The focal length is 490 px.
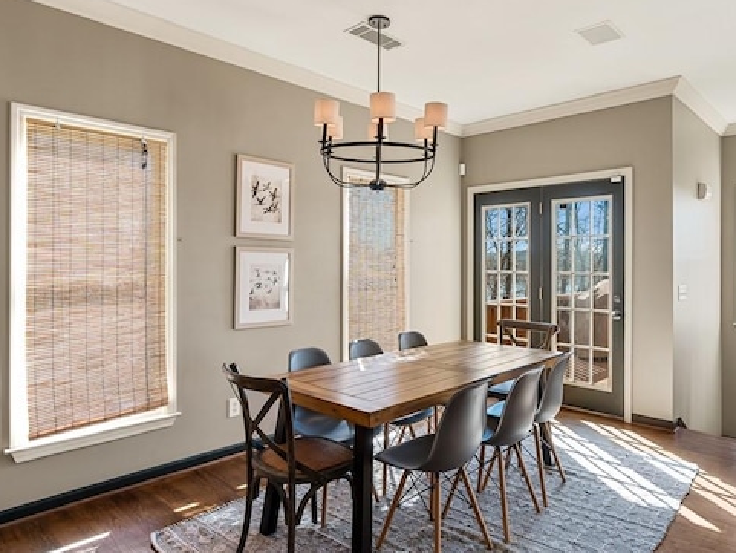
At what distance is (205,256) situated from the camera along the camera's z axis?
3.39 m

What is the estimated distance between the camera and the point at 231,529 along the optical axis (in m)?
2.57

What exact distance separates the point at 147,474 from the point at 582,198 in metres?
4.06

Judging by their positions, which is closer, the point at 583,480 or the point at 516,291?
the point at 583,480

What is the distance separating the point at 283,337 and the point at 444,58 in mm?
2378

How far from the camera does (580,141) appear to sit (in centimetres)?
441

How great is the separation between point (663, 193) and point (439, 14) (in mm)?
2404

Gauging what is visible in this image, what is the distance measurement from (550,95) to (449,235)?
5.65 ft

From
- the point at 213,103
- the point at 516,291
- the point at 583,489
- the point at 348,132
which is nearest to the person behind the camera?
the point at 583,489

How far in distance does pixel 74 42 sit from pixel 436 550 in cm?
320

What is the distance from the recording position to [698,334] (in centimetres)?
437

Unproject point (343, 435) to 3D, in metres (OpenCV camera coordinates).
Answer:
(-0.13, 0.87, 2.74)

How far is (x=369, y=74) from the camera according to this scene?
389cm

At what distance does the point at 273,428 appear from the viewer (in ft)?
12.2

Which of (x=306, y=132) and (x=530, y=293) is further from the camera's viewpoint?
(x=530, y=293)

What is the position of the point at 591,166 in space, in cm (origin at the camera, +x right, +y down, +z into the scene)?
(203, -100, 433)

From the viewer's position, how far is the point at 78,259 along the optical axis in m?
2.93

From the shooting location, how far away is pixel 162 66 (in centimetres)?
318

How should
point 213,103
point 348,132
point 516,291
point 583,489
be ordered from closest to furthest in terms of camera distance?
point 583,489 → point 213,103 → point 348,132 → point 516,291

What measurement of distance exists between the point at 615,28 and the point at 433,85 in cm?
151

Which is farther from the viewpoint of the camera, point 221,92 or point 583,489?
point 221,92

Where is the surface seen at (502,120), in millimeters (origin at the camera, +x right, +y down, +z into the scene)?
(1388, -1601, 4951)

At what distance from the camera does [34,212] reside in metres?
2.77
